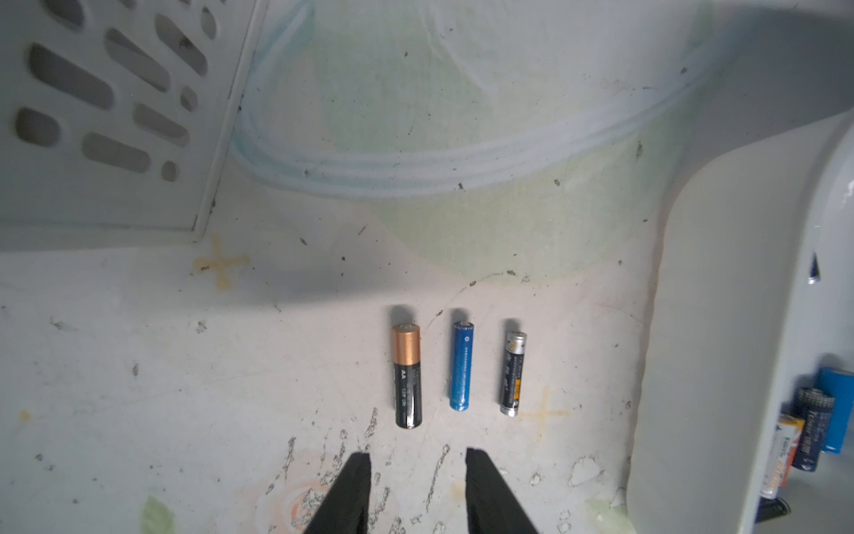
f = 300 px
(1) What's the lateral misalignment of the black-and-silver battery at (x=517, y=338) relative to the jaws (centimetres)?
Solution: Right: 5.1 cm
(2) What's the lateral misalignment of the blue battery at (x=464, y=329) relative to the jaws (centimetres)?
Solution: Right: 2.2 cm
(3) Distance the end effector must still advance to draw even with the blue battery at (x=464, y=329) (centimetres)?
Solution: About 6.1 cm
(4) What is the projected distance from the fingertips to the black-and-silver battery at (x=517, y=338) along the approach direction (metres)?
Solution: About 0.064 m
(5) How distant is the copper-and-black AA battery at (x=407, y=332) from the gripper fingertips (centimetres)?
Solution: About 5.6 cm
